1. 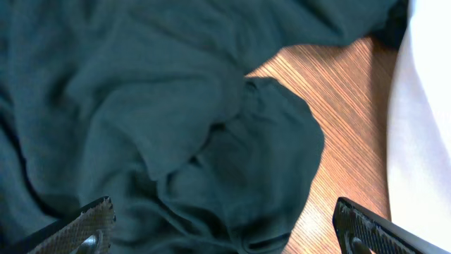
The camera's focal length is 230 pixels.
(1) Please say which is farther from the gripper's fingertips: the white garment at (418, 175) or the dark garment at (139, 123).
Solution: white garment
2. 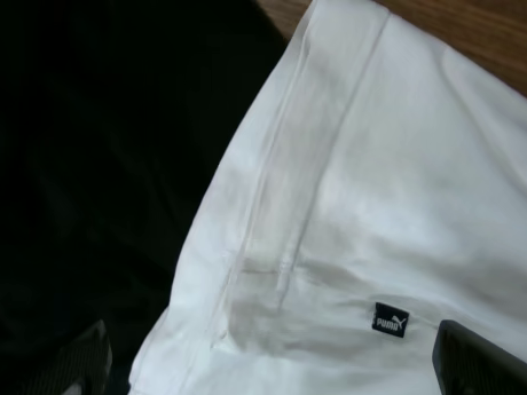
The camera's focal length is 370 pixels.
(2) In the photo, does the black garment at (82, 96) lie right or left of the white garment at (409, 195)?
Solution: left
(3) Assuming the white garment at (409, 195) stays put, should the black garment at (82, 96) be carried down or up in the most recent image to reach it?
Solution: down
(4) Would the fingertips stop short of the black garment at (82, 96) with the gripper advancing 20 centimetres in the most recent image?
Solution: No
